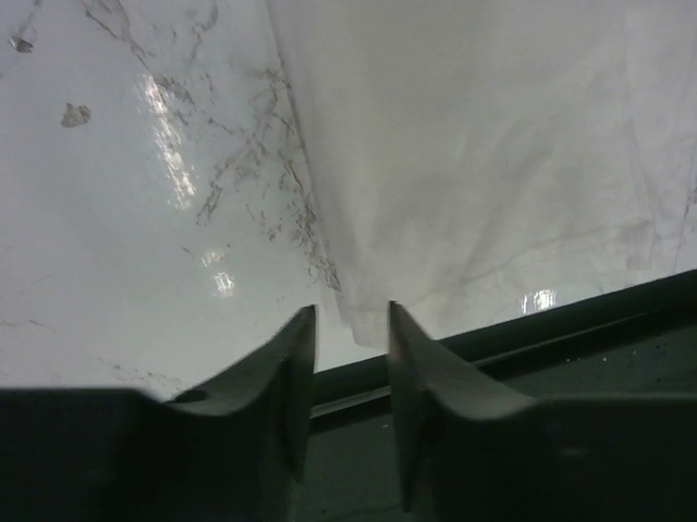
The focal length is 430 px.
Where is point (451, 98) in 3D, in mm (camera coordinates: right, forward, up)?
(39, 173, 67)

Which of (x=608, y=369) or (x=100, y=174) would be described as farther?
(x=608, y=369)

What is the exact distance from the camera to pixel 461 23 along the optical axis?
0.160 meters

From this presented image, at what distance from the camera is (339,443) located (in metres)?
0.240

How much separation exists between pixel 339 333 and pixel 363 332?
1.2cm

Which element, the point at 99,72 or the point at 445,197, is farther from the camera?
the point at 445,197

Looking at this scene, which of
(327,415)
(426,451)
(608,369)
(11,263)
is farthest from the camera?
(608,369)

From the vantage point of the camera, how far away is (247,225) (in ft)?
0.588

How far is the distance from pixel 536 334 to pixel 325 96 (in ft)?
0.562

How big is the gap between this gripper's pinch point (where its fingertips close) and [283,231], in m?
0.055

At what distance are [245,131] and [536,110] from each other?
0.121 metres

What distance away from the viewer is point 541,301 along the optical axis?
0.228m

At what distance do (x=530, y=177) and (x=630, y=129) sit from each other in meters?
0.051

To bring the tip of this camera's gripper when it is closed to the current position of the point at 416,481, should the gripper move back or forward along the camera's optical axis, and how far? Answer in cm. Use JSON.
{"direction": "back", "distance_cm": 7.7}

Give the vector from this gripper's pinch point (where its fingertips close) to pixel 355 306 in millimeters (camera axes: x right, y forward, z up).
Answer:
(2, 57, -2)

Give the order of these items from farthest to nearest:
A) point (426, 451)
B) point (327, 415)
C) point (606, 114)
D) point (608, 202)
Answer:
point (327, 415)
point (608, 202)
point (606, 114)
point (426, 451)

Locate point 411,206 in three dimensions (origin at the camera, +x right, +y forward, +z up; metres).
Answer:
(0.025, 0.190, 0.025)

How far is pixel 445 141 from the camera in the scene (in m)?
0.180

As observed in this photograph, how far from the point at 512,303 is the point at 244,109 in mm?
160

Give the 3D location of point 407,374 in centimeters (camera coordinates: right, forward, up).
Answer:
(1.1, 9.1, -2.4)

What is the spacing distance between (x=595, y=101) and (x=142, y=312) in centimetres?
21.8

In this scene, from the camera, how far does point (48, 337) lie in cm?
18.2

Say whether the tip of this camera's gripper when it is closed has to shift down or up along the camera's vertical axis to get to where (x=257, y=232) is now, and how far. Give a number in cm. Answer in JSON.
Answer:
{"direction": "up", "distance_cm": 3.1}

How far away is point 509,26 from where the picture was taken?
16.2 cm

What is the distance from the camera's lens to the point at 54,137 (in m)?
0.152

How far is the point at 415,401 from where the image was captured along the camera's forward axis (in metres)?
0.077

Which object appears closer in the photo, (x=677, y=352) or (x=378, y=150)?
(x=378, y=150)
